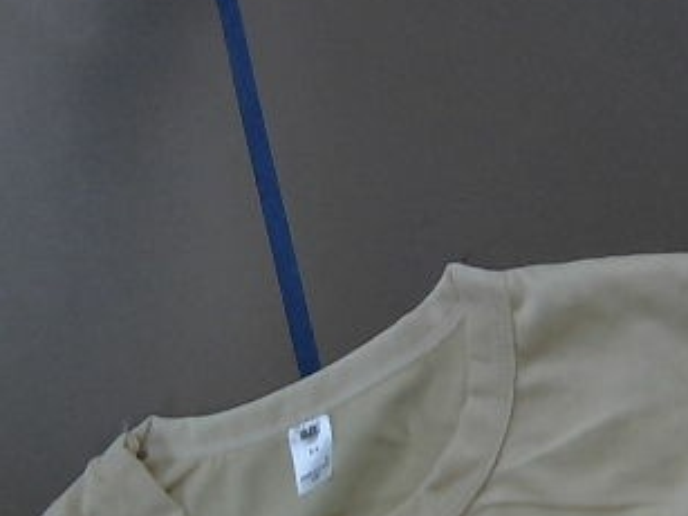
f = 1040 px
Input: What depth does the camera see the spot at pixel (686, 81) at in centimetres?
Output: 33.0 cm
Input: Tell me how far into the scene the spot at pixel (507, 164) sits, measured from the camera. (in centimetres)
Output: 36.3 cm
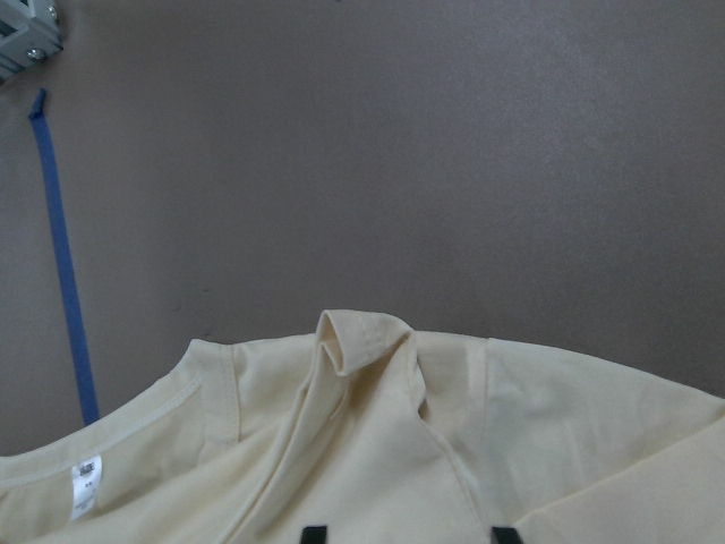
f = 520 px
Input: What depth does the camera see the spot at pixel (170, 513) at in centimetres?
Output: 23.8 cm
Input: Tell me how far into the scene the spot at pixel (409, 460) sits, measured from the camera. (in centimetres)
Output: 20.7 cm
